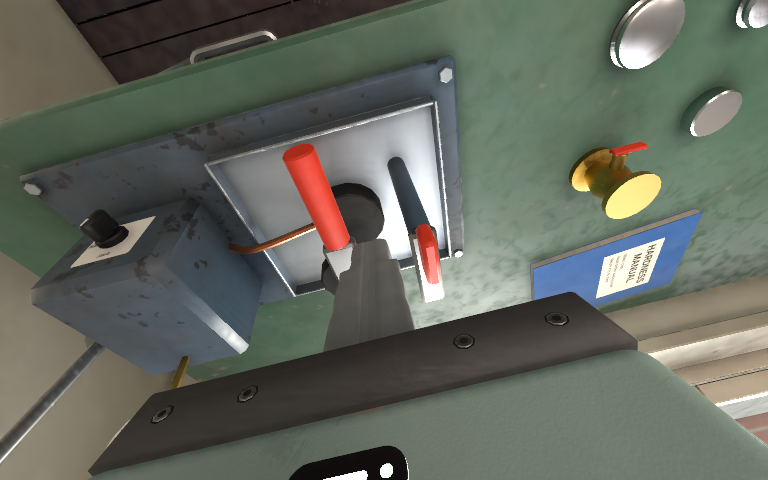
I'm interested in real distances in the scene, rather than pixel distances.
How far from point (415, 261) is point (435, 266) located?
1.46 inches

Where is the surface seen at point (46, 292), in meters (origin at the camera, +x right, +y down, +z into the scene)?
(-0.322, 0.050, 0.284)

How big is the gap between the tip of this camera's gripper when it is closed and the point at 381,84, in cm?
22.0

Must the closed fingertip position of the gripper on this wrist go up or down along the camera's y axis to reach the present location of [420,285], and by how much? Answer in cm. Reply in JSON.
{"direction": "down", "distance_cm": 3.4}

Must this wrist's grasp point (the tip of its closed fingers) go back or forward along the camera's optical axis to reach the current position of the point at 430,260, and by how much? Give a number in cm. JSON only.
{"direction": "forward", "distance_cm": 4.7}

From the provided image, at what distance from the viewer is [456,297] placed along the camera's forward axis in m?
0.603

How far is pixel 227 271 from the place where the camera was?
1.265ft

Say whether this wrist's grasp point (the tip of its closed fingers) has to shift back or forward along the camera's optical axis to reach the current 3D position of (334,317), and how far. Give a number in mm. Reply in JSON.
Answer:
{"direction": "back", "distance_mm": 76}

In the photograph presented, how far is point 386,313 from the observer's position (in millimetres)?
102

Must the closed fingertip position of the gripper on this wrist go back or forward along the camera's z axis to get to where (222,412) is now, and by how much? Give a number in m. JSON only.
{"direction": "back", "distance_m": 0.121}

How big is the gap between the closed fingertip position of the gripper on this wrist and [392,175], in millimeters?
179

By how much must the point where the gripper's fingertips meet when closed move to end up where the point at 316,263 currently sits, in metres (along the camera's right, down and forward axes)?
(-0.099, 0.025, 0.279)

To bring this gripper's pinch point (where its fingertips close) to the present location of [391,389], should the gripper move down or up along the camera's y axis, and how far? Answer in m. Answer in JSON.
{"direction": "down", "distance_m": 0.018}

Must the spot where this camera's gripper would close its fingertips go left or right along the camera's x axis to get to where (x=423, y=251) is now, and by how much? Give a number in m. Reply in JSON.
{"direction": "right", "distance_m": 0.037}

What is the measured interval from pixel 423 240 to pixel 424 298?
0.338 ft

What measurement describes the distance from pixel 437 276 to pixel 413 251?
32mm

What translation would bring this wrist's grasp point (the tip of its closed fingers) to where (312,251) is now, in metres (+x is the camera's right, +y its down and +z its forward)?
(-0.101, 0.006, 0.262)

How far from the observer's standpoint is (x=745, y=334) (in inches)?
26.39

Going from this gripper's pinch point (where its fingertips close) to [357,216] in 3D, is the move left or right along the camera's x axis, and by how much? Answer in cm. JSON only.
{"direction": "left", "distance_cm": 2.7}

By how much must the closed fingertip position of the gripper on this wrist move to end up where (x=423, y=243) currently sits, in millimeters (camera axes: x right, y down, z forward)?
(36, -9, 39)
